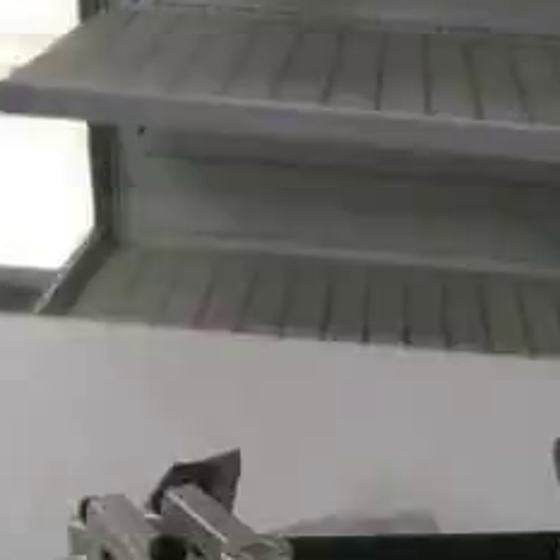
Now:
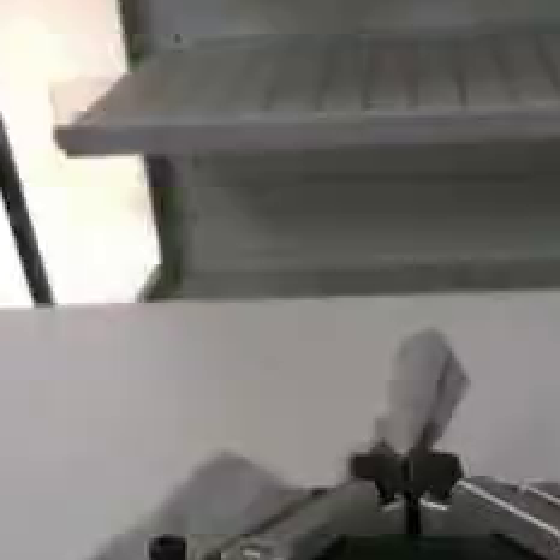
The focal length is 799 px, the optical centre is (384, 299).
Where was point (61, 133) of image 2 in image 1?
out of view
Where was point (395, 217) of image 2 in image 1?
[343, 213]
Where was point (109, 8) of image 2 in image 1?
out of view
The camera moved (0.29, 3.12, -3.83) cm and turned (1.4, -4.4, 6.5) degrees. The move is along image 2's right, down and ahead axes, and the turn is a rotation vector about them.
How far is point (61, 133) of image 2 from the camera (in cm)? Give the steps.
Match in image 1: out of view, so can't triangulate
Depth ~ 92.8 cm
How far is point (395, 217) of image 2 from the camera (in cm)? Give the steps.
Match in image 1: (343, 213)
Lens distortion: small
Without the rotation = (343, 213) rotated by (-1.4, 4.4, -6.5) degrees = (396, 234)
Shift in y = 234 - 217 = 17 px
Pixels from centre = 234 - 299 = -65 px
Depth = (focal length * move down - pixels from centre * move ahead) / shift = (799 * 3.12 - (-65) * (-3.83)) / 17 = (2492.88 - 248.95) / 17 = 2243.93 / 17 = 132.0 cm
